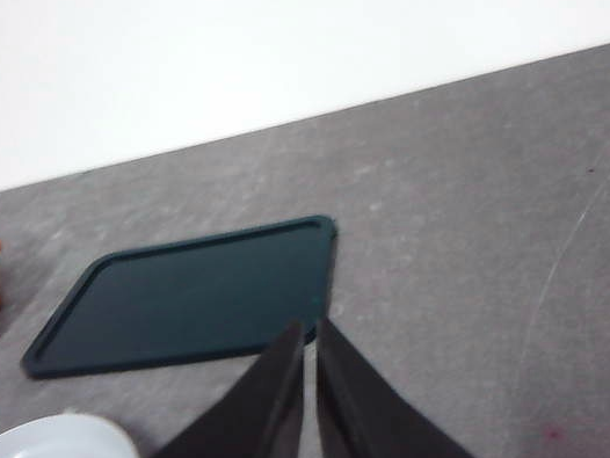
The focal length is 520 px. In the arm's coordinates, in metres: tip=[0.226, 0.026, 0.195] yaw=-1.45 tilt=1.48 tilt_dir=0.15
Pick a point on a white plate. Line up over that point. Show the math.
White plate: at (67, 444)
Spot straight below the gripper: below the picture
Gap right in the picture ≈ -0.224 m
Gap up in the picture ≈ 0.148 m
Picture right, in the arm's axes = (cos(yaw), sin(yaw)) = (cos(-1.45), sin(-1.45)) = (0.121, -0.993)
Picture up, in the arm's axes = (-sin(yaw), cos(yaw)) = (0.993, 0.121)
Move = gap right * picture right + gap up * picture up = -0.224 * (0.121, -0.993) + 0.148 * (0.993, 0.121) = (0.120, 0.240) m
New position = tip + move = (0.226, 0.026) + (0.120, 0.240) = (0.346, 0.266) m
Distance to move = sqrt(0.120^2 + 0.240^2) = 0.268 m
Lined up already (within 0.02 m)? 0.268 >= 0.02, so no
